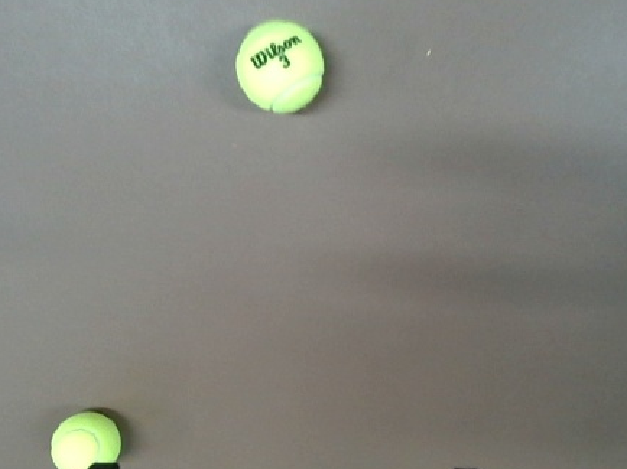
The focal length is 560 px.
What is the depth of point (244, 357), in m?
0.57
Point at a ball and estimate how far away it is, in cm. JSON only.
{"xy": [280, 61], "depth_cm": 41.8}
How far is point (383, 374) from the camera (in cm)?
57.2
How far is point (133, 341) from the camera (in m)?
0.57
